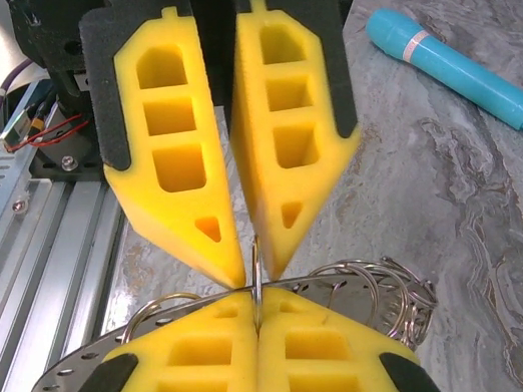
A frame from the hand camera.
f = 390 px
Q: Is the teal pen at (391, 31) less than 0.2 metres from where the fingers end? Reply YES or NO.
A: NO
